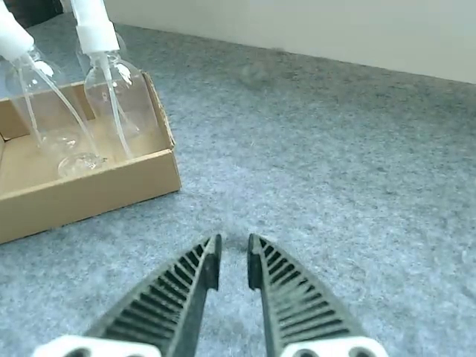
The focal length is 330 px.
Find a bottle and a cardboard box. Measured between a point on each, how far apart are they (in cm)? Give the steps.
Bottle: at (116, 92), depth ≈ 22.6 cm
Cardboard box: at (39, 201), depth ≈ 22.8 cm
Gap across the image ≈ 9.0 cm
Depth gap = 22.8 - 22.6 = 0.2 cm
Distance = √(gap across the image² + depth gap²) = √(9.0² + 0.2²) = 9.0 cm
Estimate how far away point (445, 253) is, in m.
0.217
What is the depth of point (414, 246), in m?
0.222
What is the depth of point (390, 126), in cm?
32.1
